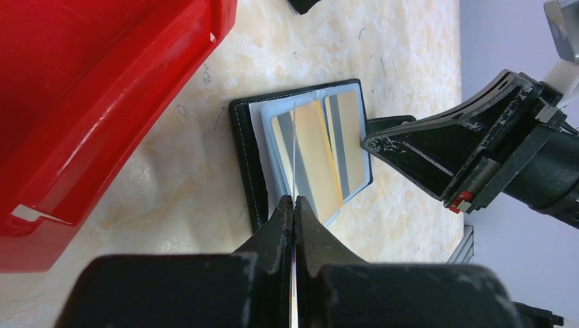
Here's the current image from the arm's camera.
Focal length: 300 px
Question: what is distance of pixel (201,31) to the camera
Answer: 11.7 cm

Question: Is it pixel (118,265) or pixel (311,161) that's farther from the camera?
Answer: pixel (311,161)

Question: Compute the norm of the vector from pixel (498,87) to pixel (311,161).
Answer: 13.9 cm

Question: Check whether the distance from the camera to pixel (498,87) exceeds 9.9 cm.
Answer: yes

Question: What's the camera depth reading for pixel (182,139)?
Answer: 15.1 cm

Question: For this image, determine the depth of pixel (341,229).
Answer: 26.9 cm

